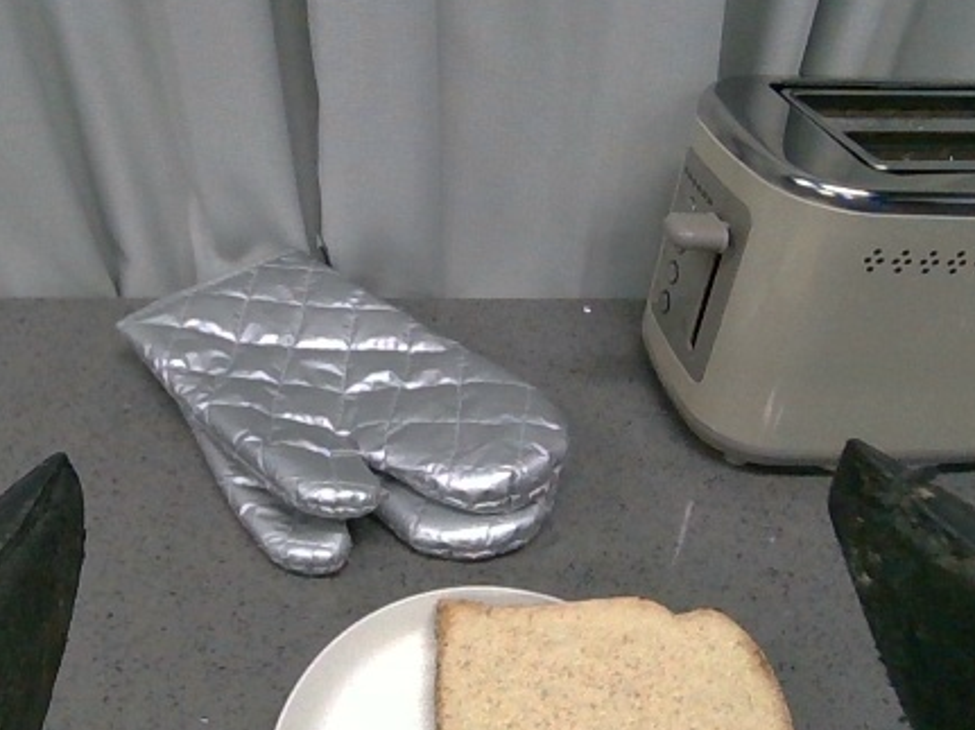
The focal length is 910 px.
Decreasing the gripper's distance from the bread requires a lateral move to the right.
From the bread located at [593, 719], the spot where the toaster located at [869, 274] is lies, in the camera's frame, 15 centimetres right, 19 centimetres up and 7 centimetres forward.
